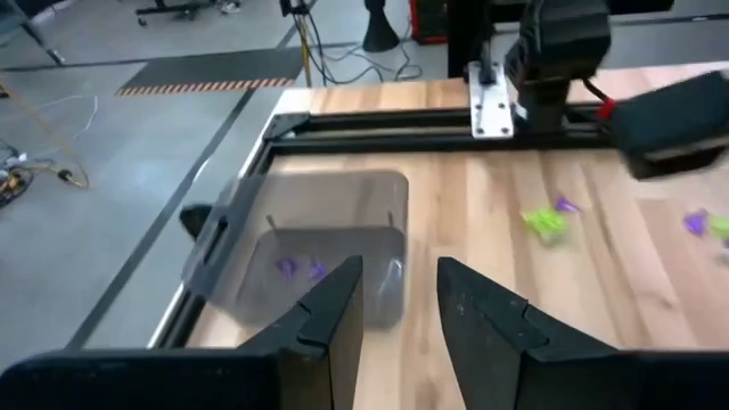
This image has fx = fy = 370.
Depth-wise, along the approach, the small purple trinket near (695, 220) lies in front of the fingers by 24 cm.
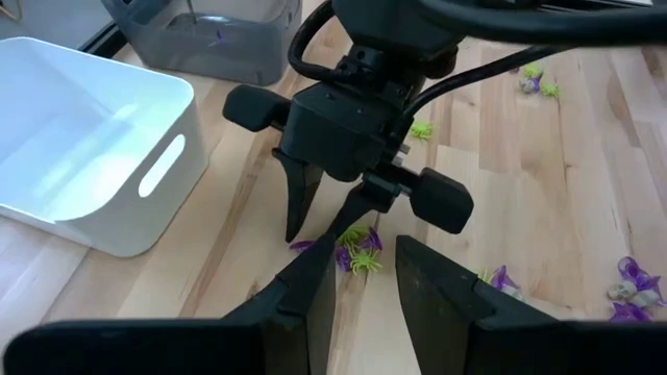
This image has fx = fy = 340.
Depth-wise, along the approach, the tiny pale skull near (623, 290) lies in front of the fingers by 13 cm.
